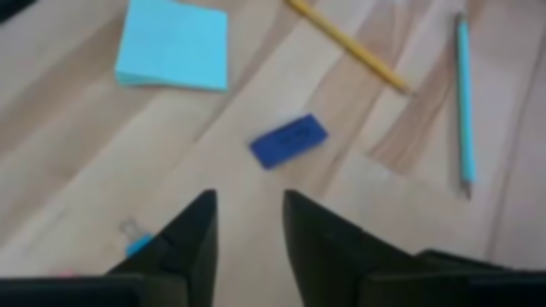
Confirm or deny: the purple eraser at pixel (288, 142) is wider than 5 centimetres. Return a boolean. False
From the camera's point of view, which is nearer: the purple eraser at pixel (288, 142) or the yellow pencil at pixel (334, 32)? The purple eraser.
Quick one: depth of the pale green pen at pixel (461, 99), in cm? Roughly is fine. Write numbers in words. Twenty-six centimetres.
